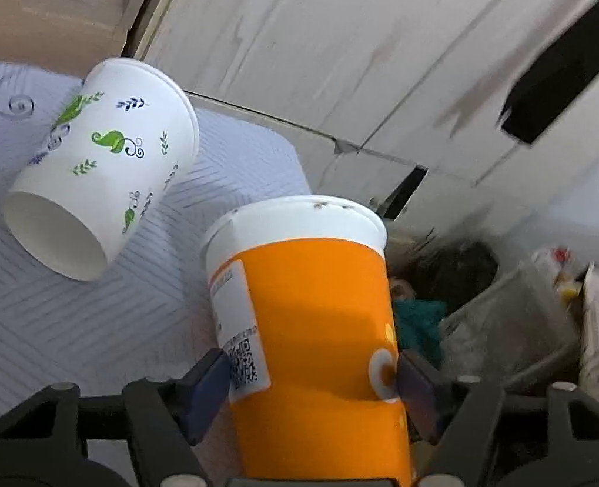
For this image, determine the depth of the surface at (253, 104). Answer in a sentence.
I'd say 576 millimetres.
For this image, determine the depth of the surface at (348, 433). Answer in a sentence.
I'd say 135 millimetres.
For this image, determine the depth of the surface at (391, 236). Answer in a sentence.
I'd say 999 millimetres.
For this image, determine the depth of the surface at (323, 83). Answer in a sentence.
I'd say 575 millimetres.
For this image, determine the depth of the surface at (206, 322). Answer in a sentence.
I'd say 205 millimetres.
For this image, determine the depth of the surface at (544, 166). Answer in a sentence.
I'd say 955 millimetres.
